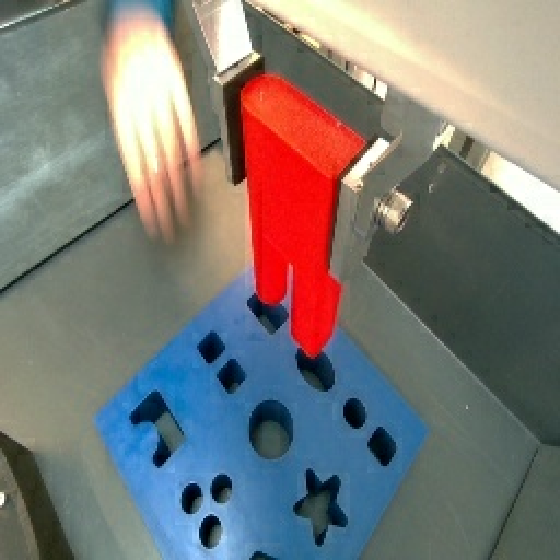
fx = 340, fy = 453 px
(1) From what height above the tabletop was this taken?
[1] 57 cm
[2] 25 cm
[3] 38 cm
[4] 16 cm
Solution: [3]
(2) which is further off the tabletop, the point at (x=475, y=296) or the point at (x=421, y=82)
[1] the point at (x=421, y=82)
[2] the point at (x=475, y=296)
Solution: [1]
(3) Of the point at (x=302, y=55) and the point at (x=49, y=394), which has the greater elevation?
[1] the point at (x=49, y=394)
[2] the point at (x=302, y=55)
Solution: [2]
